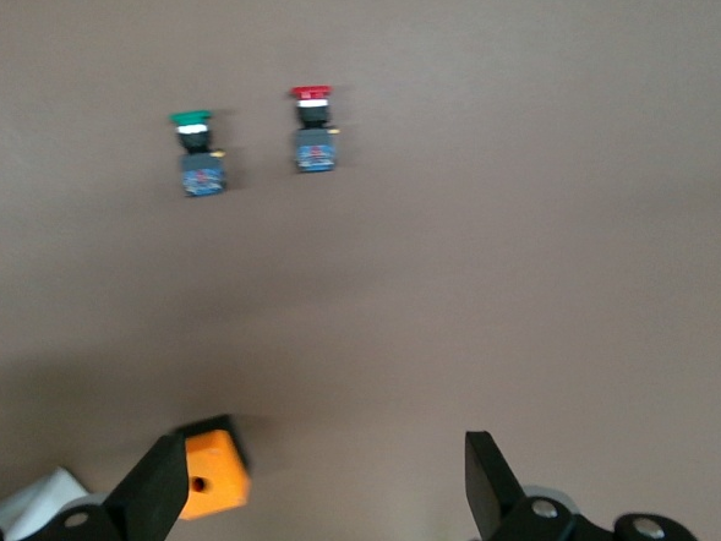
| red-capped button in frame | Yes |
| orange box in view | Yes |
